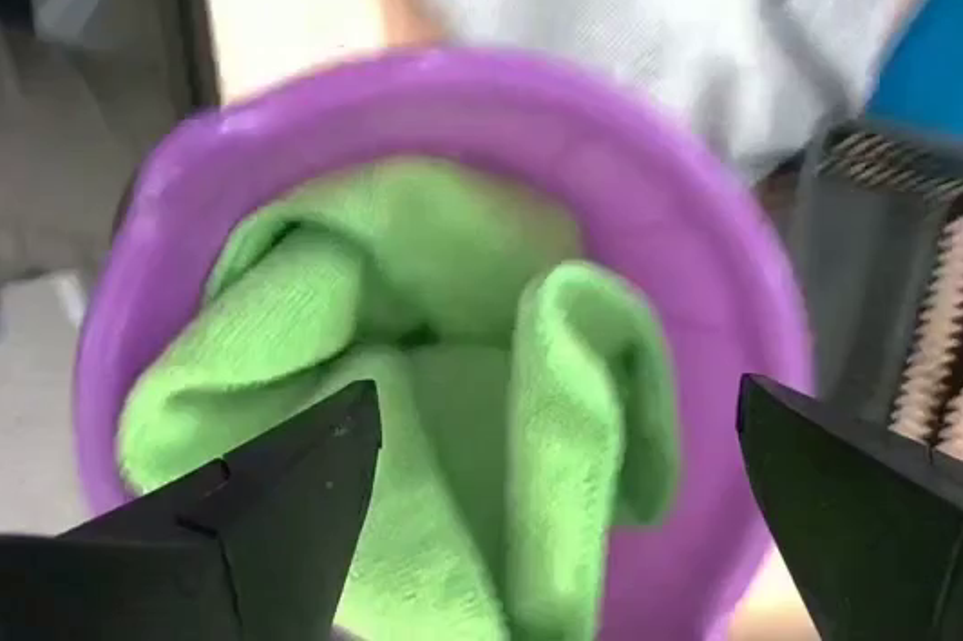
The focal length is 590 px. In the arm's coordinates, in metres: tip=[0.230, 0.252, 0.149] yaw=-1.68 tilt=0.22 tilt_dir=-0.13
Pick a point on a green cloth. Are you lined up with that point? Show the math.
Green cloth: pixel (399, 279)
Spot straight below the gripper: (560, 374)
Offset right in the picture ≈ -0.044 m
Offset up in the picture ≈ 0.019 m
Picture right, in the arm's axes = (cos(yaw), sin(yaw)) = (cos(-1.68), sin(-1.68)) = (-0.109, -0.994)
Picture up, in the arm's axes = (-sin(yaw), cos(yaw)) = (0.994, -0.109)
Move = offset right × picture right + offset up × picture up = -0.044 × (-0.109, -0.994) + 0.019 × (0.994, -0.109) = (0.024, 0.042) m
Target = tip + move = (0.230, 0.252) + (0.024, 0.042) = (0.254, 0.294) m
Distance to move = √(0.024² + 0.042²) = 0.048 m
Lined up (within 0.02 m)? 0.048 ≥ 0.02, so no
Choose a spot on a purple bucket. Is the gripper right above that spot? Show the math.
Purple bucket: pixel (504, 113)
Spot straight below the gripper: (560, 374)
Offset right in the picture ≈ -0.014 m
Offset up in the picture ≈ 0.060 m
Picture right, in the arm's axes = (cos(yaw), sin(yaw)) = (cos(-1.68), sin(-1.68)) = (-0.109, -0.994)
Picture up, in the arm's axes = (-sin(yaw), cos(yaw)) = (0.994, -0.109)
Move = offset right × picture right + offset up × picture up = -0.014 × (-0.109, -0.994) + 0.060 × (0.994, -0.109) = (0.061, 0.007) m
Target = tip + move = (0.230, 0.252) + (0.061, 0.007) = (0.291, 0.259) m
Distance to move = √(0.061² + 0.007²) = 0.061 m
Lined up (within 0.02 m)? 0.061 ≥ 0.02, so no
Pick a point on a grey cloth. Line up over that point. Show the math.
Grey cloth: pixel (753, 60)
Spot straight below the gripper: (560, 374)
Offset right in the picture ≈ 0.092 m
Offset up in the picture ≈ 0.106 m
Picture right, in the arm's axes = (cos(yaw), sin(yaw)) = (cos(-1.68), sin(-1.68)) = (-0.109, -0.994)
Picture up, in the arm's axes = (-sin(yaw), cos(yaw)) = (0.994, -0.109)
Move = offset right × picture right + offset up × picture up = 0.092 × (-0.109, -0.994) + 0.106 × (0.994, -0.109) = (0.095, -0.103) m
Target = tip + move = (0.230, 0.252) + (0.095, -0.103) = (0.325, 0.149) m
Distance to move = √(0.095² + (-0.103)²) = 0.140 m
Lined up already (within 0.02 m)? 0.140 ≥ 0.02, so no
